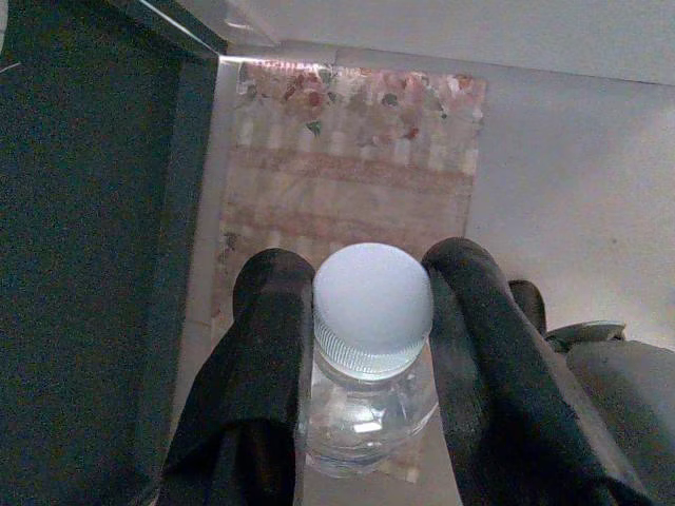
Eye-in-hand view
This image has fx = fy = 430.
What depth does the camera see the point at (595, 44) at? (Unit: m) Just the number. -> 0.492
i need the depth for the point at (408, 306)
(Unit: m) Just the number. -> 0.092
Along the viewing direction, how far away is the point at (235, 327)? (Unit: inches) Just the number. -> 2.8
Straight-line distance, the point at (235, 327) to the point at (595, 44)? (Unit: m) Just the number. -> 0.580
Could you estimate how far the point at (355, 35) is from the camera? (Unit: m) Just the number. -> 0.612
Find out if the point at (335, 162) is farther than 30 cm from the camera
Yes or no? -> Yes.
